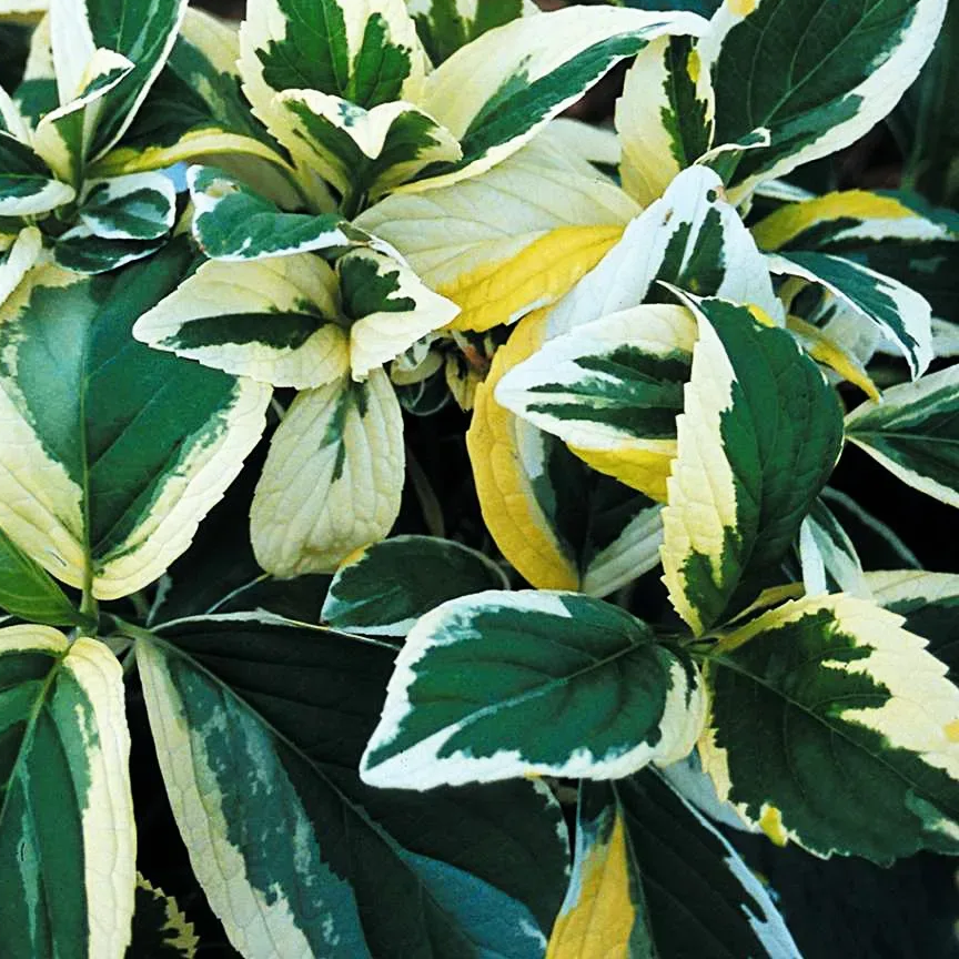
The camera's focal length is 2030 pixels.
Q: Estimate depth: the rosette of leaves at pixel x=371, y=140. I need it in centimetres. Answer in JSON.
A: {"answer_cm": 49.1}
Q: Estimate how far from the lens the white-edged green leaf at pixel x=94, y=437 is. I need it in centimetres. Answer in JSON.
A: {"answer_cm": 52.8}
